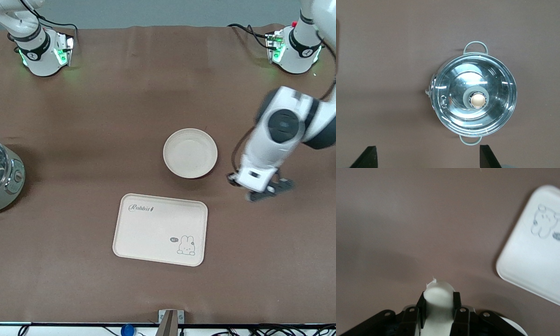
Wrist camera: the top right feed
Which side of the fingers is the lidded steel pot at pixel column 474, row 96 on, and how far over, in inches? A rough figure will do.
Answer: 4 in right.
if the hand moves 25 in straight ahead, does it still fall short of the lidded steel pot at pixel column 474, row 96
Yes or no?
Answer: No.
